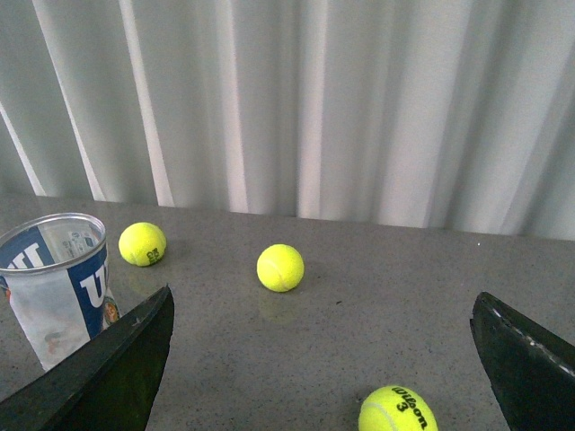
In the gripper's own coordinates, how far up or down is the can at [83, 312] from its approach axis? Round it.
Down 13 cm.
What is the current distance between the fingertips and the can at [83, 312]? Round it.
24 cm.
